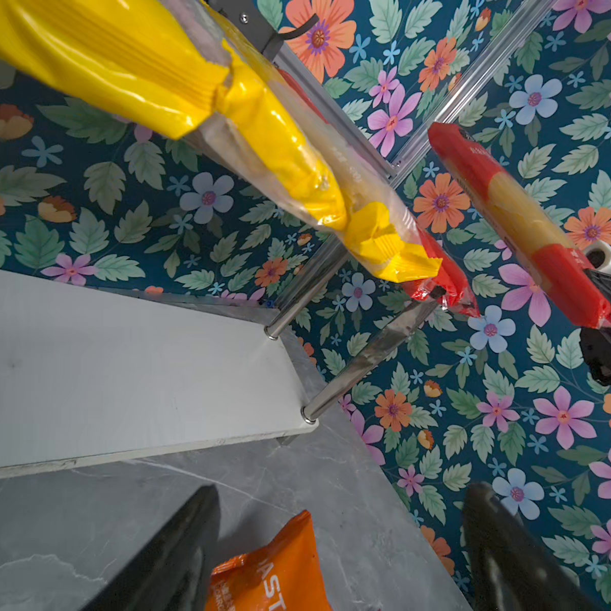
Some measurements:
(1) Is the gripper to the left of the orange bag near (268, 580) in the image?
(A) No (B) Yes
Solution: (A)
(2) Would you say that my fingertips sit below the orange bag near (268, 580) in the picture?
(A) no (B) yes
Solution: (A)
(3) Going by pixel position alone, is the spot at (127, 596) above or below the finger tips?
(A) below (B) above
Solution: (A)
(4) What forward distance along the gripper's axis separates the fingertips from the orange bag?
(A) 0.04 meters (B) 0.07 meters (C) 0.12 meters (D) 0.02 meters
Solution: (C)
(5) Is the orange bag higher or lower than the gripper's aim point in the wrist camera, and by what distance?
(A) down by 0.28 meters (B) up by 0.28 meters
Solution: (A)
